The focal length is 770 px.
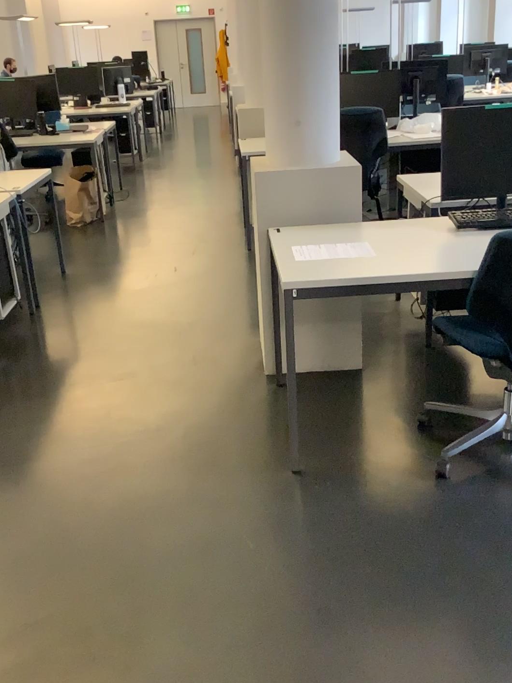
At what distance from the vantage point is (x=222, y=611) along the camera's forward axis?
216cm

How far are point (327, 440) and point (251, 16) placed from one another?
1.81m

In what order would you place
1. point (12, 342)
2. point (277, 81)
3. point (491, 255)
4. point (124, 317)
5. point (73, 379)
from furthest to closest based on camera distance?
point (124, 317)
point (12, 342)
point (73, 379)
point (277, 81)
point (491, 255)

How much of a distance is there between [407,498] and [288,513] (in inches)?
16.2

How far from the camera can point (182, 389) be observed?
11.7 feet

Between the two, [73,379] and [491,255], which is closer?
[491,255]

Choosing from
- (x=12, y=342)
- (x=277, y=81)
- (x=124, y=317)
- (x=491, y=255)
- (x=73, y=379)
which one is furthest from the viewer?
(x=124, y=317)

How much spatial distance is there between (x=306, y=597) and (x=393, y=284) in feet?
3.36

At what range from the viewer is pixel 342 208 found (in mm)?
3425

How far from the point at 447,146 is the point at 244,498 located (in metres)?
1.62

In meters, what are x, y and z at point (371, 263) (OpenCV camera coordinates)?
(0.41, -0.28, 2.72)

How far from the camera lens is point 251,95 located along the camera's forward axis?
11.1 feet

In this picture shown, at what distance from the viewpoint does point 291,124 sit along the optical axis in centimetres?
337

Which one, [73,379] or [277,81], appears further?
[73,379]

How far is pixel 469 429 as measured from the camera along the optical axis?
2.99 meters

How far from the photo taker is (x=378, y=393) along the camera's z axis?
341 cm

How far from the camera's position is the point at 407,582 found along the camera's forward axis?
223 cm

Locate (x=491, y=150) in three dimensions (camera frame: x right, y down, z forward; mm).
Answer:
(934, -759, 3058)

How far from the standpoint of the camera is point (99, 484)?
2.82 metres

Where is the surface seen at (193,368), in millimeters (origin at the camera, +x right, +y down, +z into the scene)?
(-304, 130, 3777)

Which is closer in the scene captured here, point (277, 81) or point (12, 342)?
point (277, 81)

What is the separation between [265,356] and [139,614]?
1706 mm

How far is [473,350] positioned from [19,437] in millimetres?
1838
